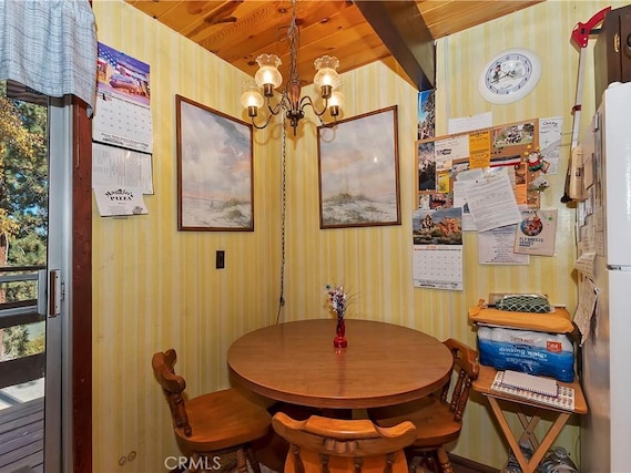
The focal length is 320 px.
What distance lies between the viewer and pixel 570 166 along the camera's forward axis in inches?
61.3

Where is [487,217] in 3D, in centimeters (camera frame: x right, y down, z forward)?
(95, -10, 179)

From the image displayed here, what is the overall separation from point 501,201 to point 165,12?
2.07 m

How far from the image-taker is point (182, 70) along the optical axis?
189 cm

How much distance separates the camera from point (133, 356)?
1.62 meters

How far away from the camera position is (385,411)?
192cm

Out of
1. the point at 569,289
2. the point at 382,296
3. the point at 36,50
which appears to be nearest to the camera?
the point at 36,50

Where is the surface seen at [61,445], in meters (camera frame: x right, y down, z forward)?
(-1.10, 0.91, 1.37)

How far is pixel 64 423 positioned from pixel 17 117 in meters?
1.30

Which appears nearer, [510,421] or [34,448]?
[34,448]

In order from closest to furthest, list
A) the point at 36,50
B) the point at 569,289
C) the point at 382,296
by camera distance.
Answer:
1. the point at 36,50
2. the point at 569,289
3. the point at 382,296

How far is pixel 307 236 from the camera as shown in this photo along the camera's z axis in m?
2.46

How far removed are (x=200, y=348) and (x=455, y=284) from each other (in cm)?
158

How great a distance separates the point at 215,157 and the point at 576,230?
203 cm

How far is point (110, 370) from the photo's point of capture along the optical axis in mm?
1522

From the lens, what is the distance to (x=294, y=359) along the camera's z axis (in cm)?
144

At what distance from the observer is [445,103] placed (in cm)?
194

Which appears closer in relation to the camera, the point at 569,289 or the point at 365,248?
the point at 569,289

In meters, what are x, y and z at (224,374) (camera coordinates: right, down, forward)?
(-0.61, 0.92, 2.13)

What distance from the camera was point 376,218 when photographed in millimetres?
2153

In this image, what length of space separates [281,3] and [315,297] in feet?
6.03

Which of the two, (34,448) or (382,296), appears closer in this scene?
(34,448)

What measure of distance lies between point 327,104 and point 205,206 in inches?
38.5
